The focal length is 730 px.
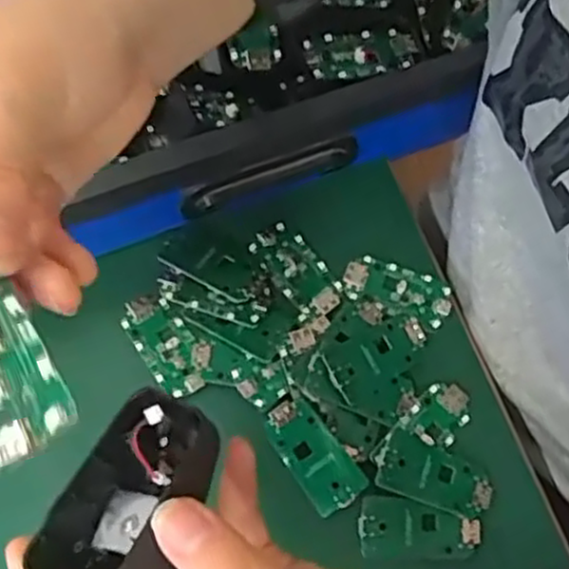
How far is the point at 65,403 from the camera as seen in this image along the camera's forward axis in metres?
0.175

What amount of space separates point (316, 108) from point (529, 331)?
0.579 feet

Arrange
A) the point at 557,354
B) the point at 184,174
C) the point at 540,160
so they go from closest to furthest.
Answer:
the point at 540,160 < the point at 184,174 < the point at 557,354

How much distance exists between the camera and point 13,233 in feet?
0.642

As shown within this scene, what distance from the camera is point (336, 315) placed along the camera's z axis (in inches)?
16.50

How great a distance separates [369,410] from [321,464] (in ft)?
0.132

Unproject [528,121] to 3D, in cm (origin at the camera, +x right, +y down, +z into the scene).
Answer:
(10.0, -6.7, 30.1)

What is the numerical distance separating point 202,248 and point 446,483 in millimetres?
193

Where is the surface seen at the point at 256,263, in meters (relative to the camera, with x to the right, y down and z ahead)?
(-0.016, -0.012, 0.437)

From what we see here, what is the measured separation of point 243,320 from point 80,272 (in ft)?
0.676

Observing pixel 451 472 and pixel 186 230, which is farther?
pixel 186 230

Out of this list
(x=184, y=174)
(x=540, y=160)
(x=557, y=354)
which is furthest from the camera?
(x=557, y=354)

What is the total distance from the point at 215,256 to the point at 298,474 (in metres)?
0.136

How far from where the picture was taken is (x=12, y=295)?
0.191m

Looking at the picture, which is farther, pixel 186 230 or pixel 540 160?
pixel 186 230

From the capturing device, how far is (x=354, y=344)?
0.405 meters

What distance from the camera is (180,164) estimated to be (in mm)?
373

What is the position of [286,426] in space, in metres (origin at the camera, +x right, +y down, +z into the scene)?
(0.001, 0.078, 0.398)

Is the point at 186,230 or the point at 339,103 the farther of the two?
the point at 186,230

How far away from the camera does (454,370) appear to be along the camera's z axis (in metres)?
0.418

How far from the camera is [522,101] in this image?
30.0 centimetres

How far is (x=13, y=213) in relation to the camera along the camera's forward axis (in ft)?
0.645

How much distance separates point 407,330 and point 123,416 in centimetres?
21.3
